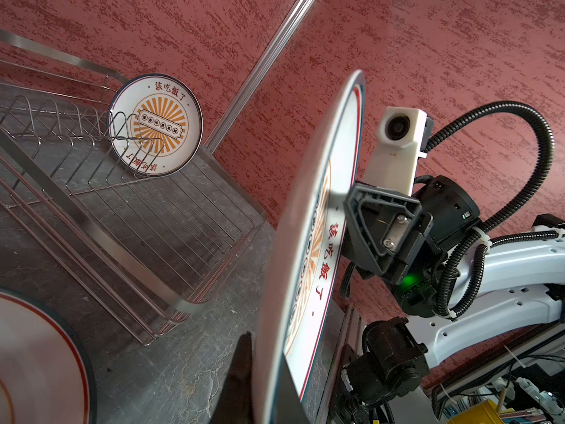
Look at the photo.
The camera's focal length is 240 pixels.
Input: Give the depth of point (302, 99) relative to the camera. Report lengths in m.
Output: Roughly 0.803 meters.
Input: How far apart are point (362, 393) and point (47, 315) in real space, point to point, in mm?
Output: I'd say 443 millimeters.
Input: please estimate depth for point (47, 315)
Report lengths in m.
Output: 0.176 meters.
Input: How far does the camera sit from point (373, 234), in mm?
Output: I'd estimate 198 millimeters.
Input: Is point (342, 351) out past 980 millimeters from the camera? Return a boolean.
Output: false
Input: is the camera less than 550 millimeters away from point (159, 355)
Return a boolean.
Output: true
